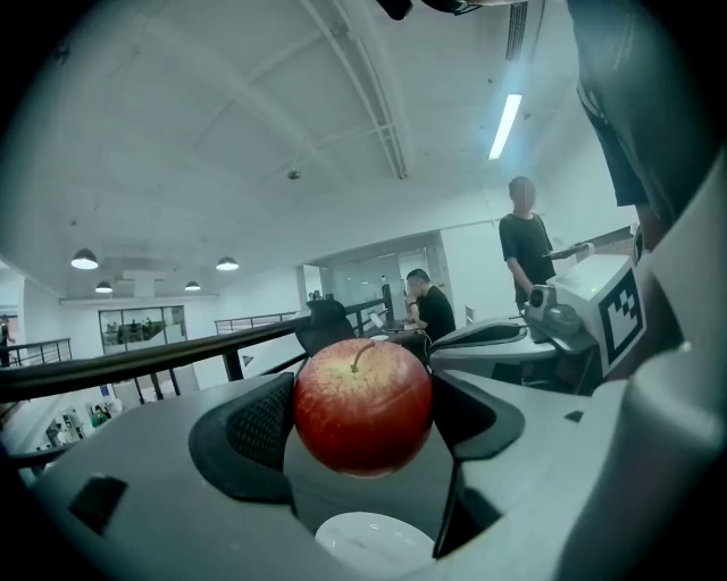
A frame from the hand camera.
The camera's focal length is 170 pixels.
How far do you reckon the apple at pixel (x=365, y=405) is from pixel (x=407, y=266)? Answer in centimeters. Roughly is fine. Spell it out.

Four hundred ninety-seven centimetres.

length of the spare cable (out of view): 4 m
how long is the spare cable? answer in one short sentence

the spare cable is 4 m long.

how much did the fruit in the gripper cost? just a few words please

can't tell from a photo

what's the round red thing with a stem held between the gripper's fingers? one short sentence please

it's an apple.

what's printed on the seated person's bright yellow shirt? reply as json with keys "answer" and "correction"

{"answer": null, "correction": "the seated person's shirt is black, not bright yellow"}

